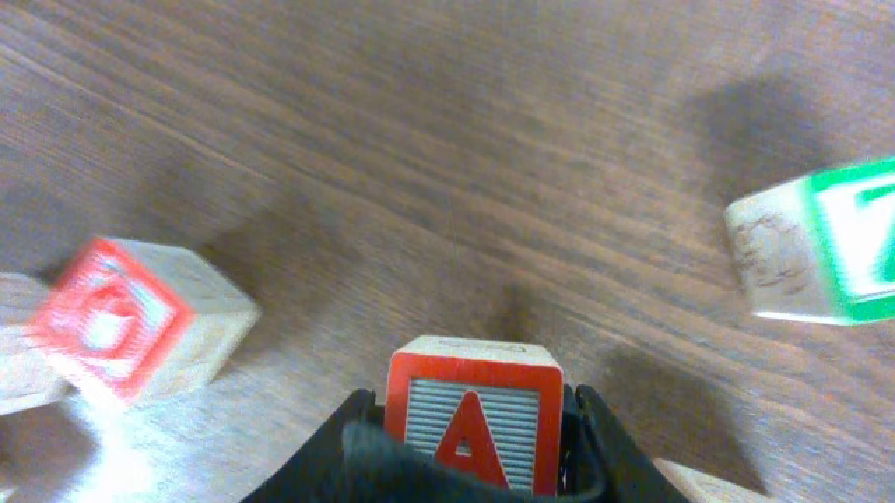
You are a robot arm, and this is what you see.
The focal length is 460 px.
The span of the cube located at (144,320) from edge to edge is 4.6 cm.
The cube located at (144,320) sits 10.7 cm from the camera.
